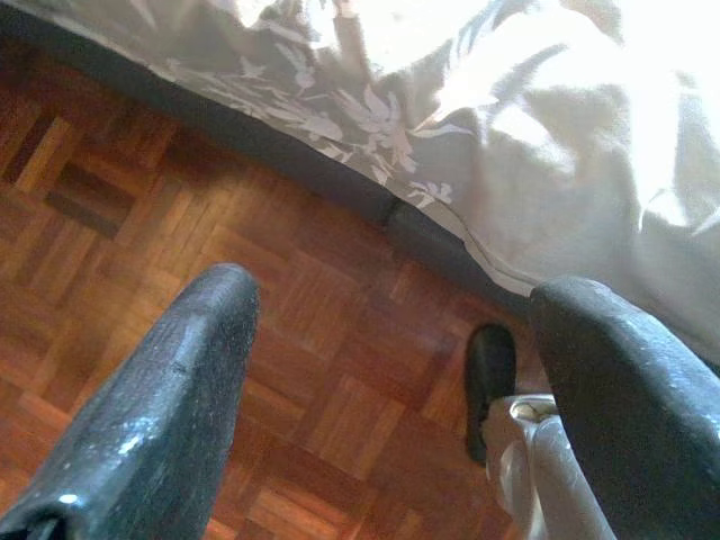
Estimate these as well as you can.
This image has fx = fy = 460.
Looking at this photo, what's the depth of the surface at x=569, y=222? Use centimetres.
27.4 cm
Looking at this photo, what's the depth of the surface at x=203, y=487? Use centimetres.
6.8 cm
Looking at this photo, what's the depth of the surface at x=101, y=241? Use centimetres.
70.5 cm
